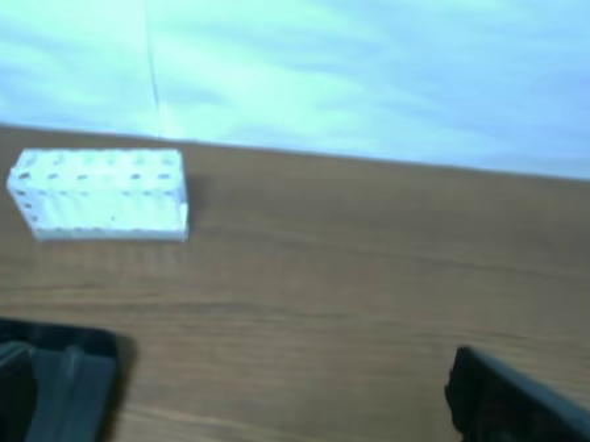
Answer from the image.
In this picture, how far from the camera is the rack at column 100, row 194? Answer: 45.5 cm
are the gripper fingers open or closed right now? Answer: open
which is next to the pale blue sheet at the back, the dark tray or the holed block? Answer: the holed block
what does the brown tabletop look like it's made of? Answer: It looks like wood, or a wood-grain finish.
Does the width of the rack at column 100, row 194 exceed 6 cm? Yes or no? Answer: Yes
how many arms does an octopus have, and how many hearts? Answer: An octopus has eight arms and three hearts.
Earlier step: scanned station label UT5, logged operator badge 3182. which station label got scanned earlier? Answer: UT5
